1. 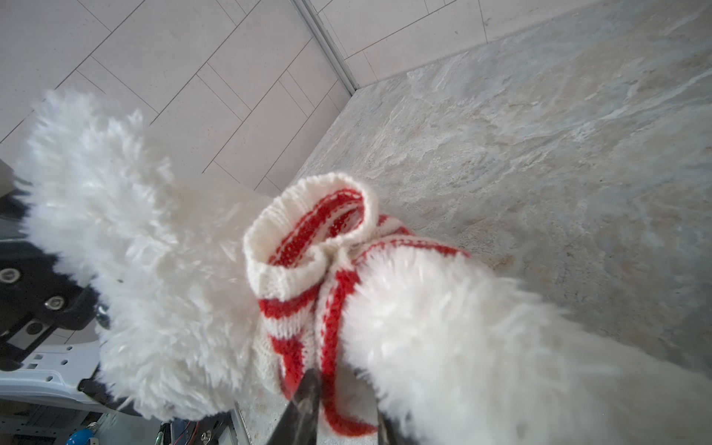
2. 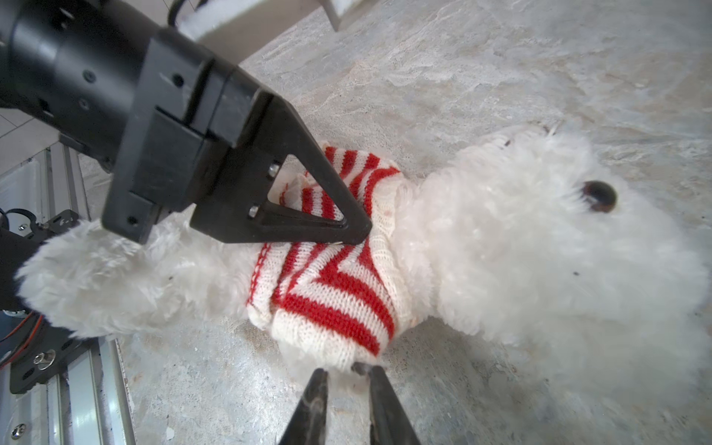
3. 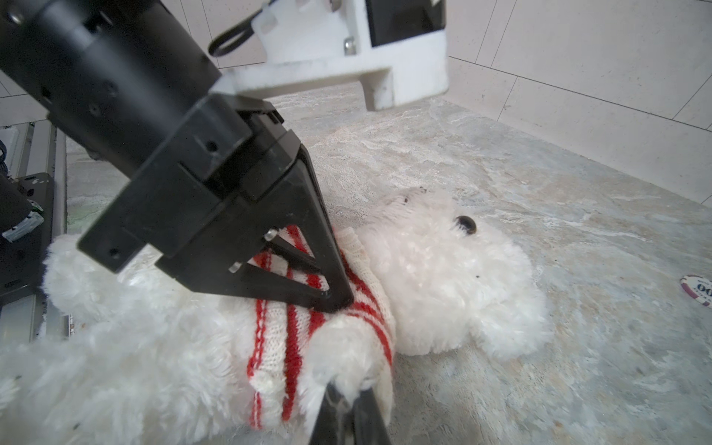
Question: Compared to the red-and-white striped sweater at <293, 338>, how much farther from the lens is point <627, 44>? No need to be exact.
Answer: 10 inches

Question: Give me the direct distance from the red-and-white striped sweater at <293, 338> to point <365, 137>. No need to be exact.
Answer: 16 inches

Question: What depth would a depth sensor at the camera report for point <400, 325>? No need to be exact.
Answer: 6 inches

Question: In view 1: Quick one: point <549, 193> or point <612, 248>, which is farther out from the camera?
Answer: point <549, 193>

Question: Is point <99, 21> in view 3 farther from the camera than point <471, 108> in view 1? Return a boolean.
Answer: false

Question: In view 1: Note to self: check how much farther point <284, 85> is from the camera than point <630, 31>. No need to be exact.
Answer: 16 inches

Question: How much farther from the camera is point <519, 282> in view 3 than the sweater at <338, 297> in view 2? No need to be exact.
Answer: 1 inch

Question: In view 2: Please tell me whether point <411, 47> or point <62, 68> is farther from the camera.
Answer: point <411, 47>

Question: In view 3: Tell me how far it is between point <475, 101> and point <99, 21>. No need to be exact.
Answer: 26 inches

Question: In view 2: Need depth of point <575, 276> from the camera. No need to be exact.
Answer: 4 inches

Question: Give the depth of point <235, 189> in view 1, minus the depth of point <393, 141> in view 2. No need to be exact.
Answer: -7 inches

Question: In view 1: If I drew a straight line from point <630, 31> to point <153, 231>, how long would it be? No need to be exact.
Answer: 20 inches

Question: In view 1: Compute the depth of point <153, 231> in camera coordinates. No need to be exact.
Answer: 3 inches

